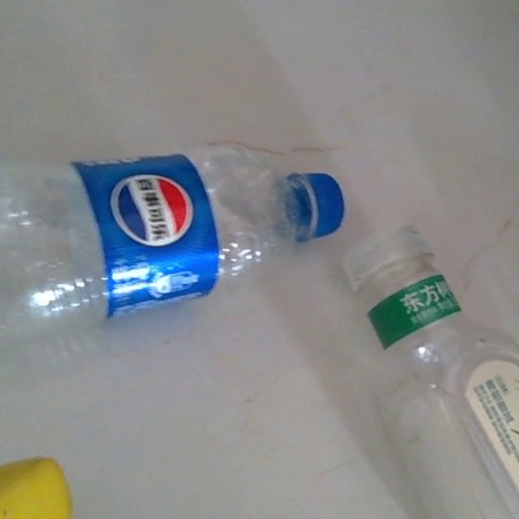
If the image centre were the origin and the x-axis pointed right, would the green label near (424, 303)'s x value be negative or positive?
positive
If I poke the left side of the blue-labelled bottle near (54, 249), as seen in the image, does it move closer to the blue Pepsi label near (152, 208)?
yes
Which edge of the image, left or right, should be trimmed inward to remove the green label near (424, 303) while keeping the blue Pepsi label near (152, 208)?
right
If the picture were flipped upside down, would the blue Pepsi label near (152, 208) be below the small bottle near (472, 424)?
yes
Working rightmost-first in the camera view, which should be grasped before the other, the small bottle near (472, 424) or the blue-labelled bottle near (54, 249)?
the small bottle
